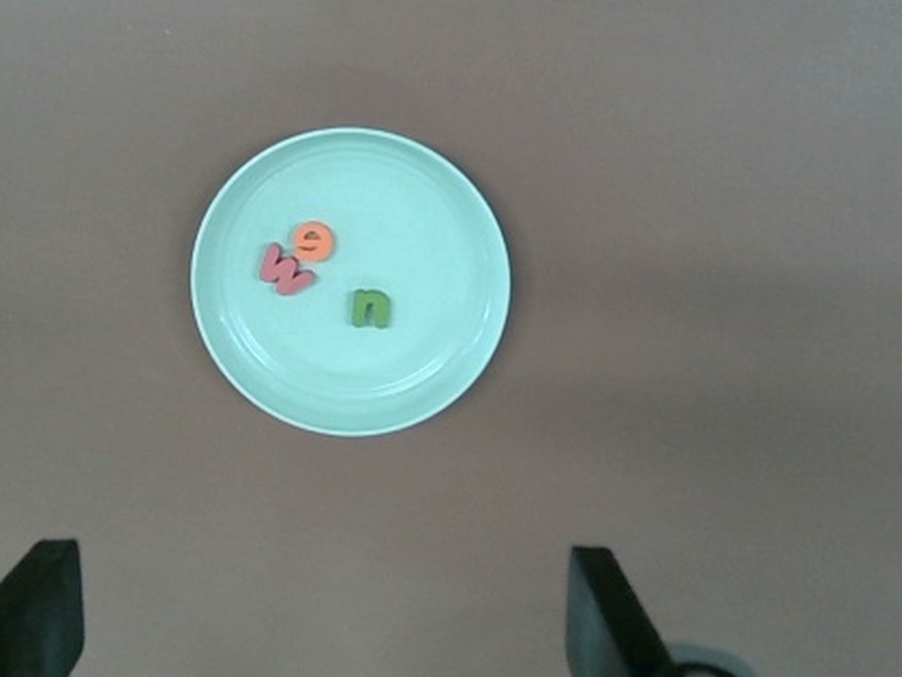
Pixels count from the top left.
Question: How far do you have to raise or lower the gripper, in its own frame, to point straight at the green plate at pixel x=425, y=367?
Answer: down: 5.3 cm

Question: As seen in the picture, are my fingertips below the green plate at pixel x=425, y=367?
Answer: yes

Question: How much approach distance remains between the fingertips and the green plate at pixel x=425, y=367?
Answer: 37.9 cm

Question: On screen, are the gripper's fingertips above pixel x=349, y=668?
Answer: yes

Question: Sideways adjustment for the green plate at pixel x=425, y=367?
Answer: right: 4.0 cm

